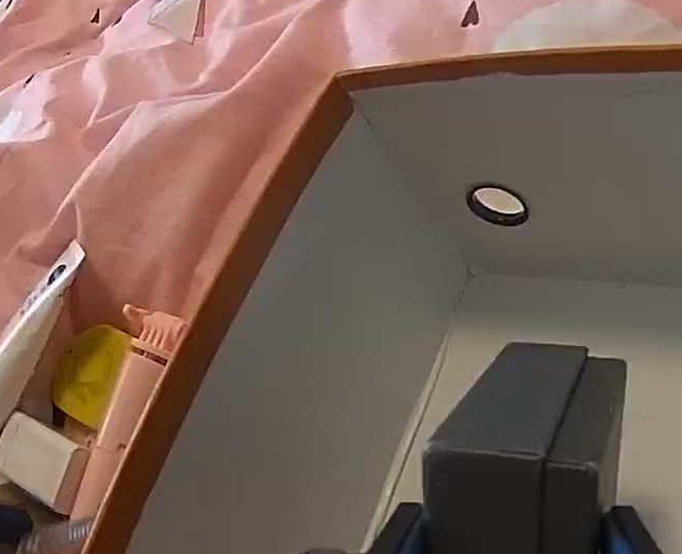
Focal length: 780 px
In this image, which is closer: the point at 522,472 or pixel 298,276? point at 522,472
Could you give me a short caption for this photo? A dark gripper reaches into an orange-rimmed box with a pale interior, set on a pink patterned cloth.
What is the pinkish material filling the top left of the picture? It is a wrinkled pink cloth with a printed pattern.
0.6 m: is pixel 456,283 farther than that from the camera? No
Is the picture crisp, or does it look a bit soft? A bit soft
